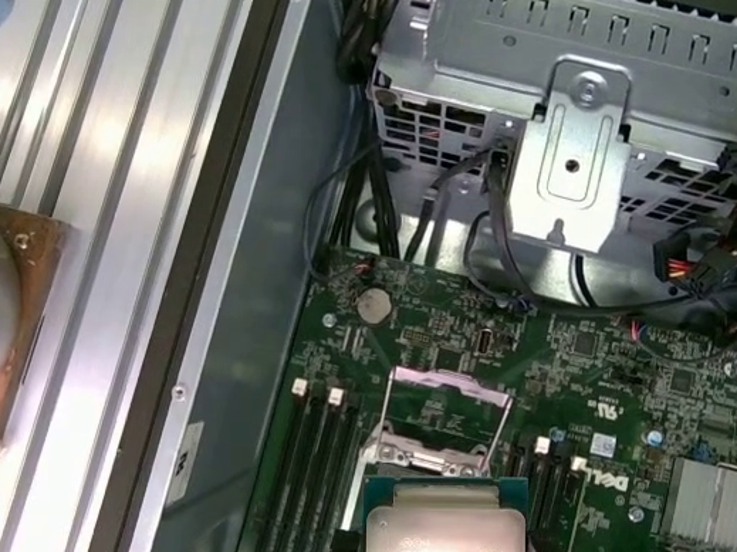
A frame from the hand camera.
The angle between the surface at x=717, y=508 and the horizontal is 6 degrees.
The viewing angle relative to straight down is 12 degrees.
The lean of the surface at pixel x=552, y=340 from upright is 89 degrees.
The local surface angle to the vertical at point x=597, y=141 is 88 degrees.
